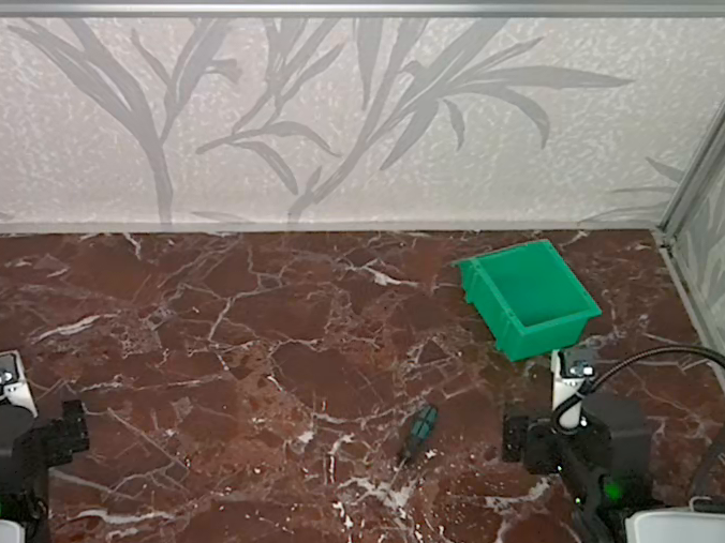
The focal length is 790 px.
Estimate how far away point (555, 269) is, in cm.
109.0
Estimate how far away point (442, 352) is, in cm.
109.2
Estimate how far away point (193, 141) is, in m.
1.16
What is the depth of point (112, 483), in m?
0.96
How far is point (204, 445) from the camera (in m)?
1.00
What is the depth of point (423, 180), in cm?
122.3
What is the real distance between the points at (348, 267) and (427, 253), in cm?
13.0
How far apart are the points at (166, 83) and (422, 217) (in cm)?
46.5
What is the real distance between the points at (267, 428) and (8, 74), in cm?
58.8
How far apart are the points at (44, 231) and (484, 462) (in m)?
0.74
